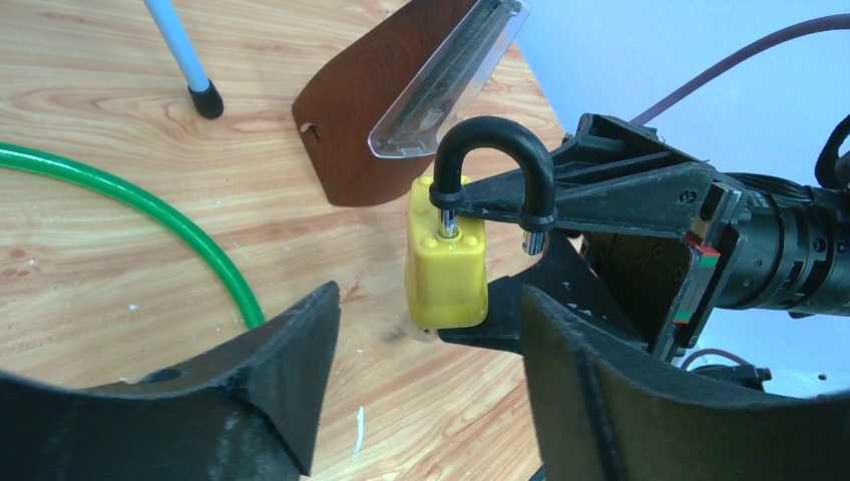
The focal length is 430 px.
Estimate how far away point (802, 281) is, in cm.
17.4
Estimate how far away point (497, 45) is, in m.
0.289
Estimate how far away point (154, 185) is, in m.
0.279
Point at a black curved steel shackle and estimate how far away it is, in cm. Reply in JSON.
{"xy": [482, 132], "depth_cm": 10.8}
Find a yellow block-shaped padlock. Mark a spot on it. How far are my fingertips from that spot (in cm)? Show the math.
Where the fingertips would meet: at (428, 295), depth ≈ 14.9 cm
Yellow block-shaped padlock: at (444, 265), depth ≈ 13.7 cm
Forward = object depth - fingertip depth = 13.7 - 14.9 = -1.2 cm
Right of the fingertips ≈ 0.5 cm
Down from the fingertips ≈ -1.1 cm
Total distance = √(forward² + right² + down²) = √((-1.2)² + 0.5² + (-1.1)²) = 1.7 cm
